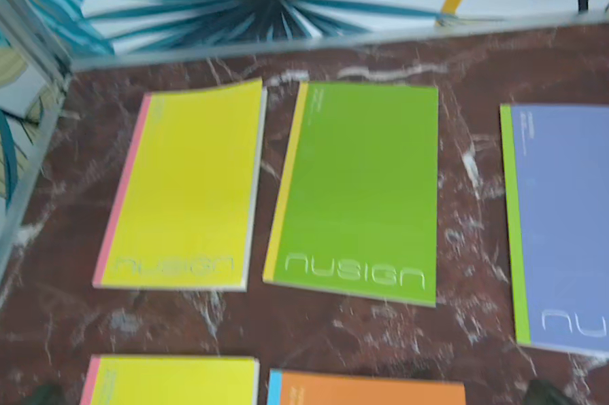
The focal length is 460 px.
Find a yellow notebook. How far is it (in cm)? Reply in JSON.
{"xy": [177, 238], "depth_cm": 43.9}
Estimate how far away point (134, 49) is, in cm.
60.8
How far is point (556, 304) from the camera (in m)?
0.364
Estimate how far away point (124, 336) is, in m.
0.406
